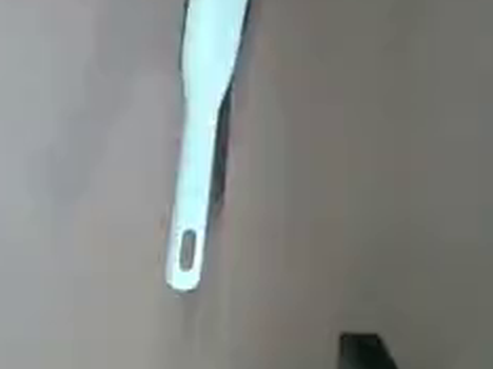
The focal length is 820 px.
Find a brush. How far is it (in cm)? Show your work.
Location: (207, 70)
Endpoints: (181, 77), (233, 85)
Size in the image = sqrt((233 - 181)**2 + (85 - 77)**2) = 53 px
Real size ~ 3.6 cm
Depth = focal length * real size / size in the image = 820 * 3.6 / 53 = 55.7 cm
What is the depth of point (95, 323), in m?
0.652
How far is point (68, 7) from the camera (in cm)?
59.5
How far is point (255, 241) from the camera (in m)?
0.636
